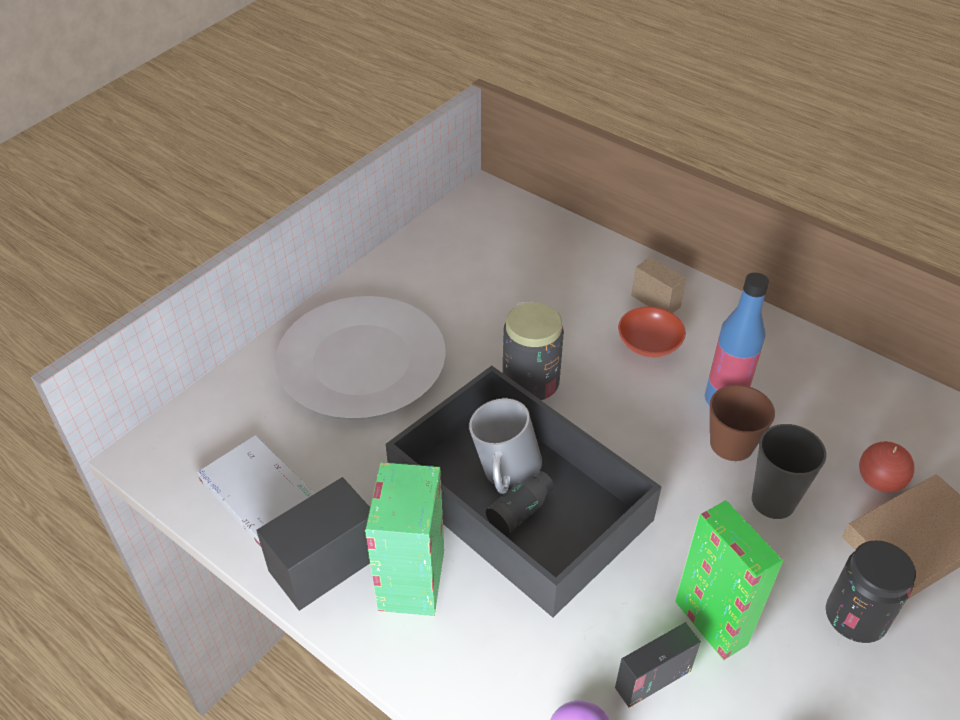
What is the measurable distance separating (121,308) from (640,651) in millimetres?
2105

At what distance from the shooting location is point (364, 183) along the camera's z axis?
5.119ft

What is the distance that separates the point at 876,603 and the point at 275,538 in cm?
69.3

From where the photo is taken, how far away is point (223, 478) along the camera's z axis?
4.278 ft

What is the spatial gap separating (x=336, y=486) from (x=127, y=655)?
42.78 inches

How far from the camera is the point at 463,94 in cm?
168.9

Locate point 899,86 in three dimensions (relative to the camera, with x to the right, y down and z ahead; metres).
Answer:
(1.538, -1.003, 3.560)

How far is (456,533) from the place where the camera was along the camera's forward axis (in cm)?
126.1

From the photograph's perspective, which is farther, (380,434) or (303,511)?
(380,434)

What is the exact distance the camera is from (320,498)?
119.1 cm

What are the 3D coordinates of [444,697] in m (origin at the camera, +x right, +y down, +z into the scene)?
(-0.041, 0.387, 1.114)

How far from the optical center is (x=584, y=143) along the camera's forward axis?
5.324 ft

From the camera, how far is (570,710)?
1033mm

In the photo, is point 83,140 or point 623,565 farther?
point 83,140

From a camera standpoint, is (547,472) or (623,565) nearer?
(623,565)

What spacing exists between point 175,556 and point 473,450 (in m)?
0.592

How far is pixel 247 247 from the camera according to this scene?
1409 mm

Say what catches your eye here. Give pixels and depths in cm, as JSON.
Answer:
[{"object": "bottle", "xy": [740, 339], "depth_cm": 130.7}, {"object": "jar", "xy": [533, 348], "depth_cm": 134.3}]
